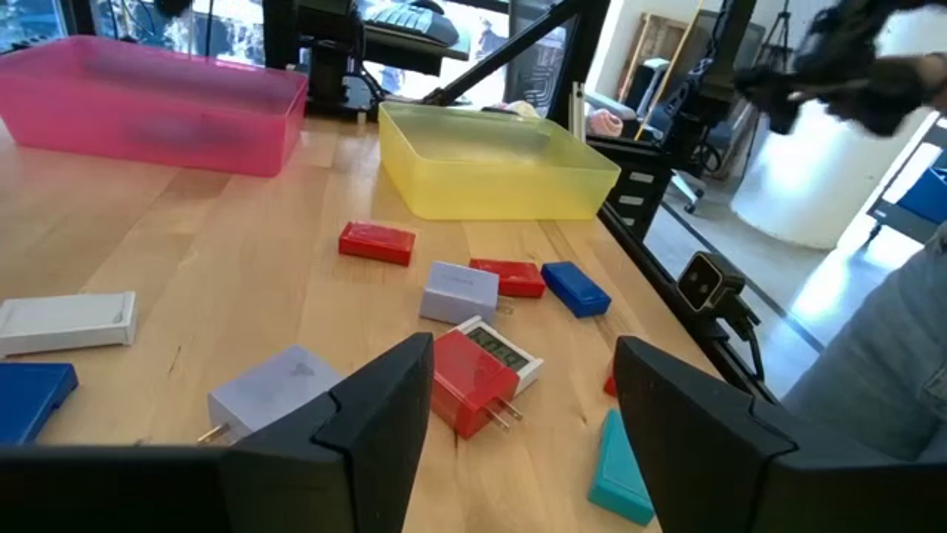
To be level with the blue block at (583,296), the gripper must still advance 28 cm.
To be level with the red labelled block at (475,382), the gripper must still advance 15 cm.
The sideways and vertical offset from the gripper's axis to the red labelled block at (475,382) is 1 cm to the left and 10 cm down.
The side offset from the fingertips to the blue block at (583,296) works out to 8 cm to the right.
